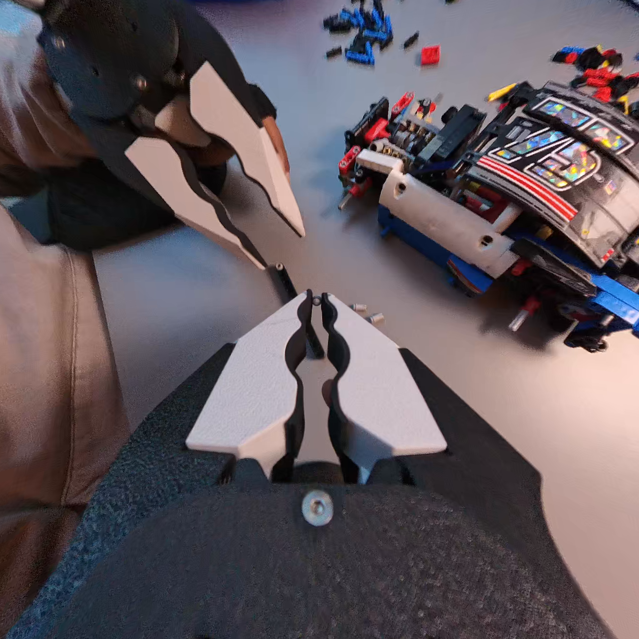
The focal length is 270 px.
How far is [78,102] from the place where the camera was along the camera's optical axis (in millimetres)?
146

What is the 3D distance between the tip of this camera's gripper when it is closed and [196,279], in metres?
0.142

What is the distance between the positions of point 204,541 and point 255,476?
1.4 centimetres

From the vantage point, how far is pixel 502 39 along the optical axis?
24.8 cm

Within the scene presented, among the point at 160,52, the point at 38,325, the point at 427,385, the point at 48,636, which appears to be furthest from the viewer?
the point at 38,325

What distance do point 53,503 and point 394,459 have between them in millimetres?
286

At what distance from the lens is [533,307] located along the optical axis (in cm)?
17.4

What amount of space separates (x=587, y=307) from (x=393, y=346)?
0.490 feet

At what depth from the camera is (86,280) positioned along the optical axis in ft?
0.866

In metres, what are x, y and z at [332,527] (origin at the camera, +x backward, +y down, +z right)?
(-0.047, 0.037, 0.002)

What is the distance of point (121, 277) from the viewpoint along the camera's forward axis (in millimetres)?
253

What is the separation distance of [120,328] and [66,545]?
0.168 metres

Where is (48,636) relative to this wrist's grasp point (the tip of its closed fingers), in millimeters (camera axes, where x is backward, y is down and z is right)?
(114, 60, -39)

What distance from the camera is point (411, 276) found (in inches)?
8.28

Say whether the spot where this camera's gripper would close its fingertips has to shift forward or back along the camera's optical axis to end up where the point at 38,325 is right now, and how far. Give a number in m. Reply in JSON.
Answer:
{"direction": "forward", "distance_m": 0.065}

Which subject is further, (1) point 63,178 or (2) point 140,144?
(1) point 63,178

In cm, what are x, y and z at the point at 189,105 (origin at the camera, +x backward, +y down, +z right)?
(-15.0, -12.0, -7.3)

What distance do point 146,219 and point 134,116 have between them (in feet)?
0.372

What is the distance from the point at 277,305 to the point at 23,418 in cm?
19.9

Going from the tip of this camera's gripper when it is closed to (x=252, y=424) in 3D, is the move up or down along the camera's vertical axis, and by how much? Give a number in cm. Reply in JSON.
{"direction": "down", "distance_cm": 4.1}

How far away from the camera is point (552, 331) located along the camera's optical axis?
0.186m

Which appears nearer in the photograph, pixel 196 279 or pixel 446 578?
pixel 446 578

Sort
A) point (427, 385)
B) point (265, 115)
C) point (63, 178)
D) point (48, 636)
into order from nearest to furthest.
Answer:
point (48, 636), point (427, 385), point (265, 115), point (63, 178)

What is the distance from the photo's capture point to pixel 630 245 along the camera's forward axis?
0.457 ft

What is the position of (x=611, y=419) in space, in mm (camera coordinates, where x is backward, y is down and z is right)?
(-169, 63, 184)

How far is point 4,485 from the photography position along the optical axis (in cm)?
17.9
